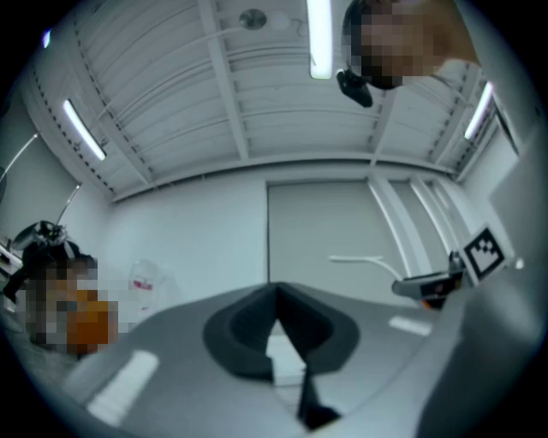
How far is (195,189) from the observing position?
1.69 meters

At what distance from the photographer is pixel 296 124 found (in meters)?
1.38

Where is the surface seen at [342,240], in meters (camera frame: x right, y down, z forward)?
(0.713, 0.233, 1.265)

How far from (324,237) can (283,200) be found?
0.67 m

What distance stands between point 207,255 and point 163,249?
659mm

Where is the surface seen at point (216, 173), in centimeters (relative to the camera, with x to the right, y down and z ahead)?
(-91.6, -70.8, 182.9)

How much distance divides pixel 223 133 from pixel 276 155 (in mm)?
764

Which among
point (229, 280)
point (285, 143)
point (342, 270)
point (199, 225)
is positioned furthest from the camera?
point (285, 143)

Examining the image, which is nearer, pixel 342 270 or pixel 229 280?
pixel 229 280

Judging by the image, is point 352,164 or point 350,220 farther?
point 352,164

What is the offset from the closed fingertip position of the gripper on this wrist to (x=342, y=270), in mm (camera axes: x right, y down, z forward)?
(627, 443, 993)

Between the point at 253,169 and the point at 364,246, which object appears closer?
the point at 364,246

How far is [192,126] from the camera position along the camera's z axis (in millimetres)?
1265

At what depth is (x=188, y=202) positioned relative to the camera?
155.6 cm

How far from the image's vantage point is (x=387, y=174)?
1.65 metres

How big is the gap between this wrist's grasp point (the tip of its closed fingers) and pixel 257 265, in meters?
1.01

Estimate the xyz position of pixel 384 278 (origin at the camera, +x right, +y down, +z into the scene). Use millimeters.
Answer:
(1082, 597, 993)

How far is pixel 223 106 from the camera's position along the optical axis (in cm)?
114.0

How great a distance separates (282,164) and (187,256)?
165.6 cm

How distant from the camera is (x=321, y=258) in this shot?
118.8 centimetres

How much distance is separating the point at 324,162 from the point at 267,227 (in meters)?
1.26

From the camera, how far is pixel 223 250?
1142 mm

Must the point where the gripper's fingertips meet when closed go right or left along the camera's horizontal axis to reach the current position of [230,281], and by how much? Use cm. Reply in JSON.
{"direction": "left", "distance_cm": 38.1}

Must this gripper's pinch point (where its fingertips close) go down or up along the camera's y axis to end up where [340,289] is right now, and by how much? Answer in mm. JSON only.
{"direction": "down", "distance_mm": 590}

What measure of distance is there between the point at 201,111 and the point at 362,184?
7.803 feet

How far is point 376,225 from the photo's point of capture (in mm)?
1318

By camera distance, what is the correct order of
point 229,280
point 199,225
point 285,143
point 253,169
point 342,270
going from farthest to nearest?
point 253,169, point 285,143, point 199,225, point 342,270, point 229,280
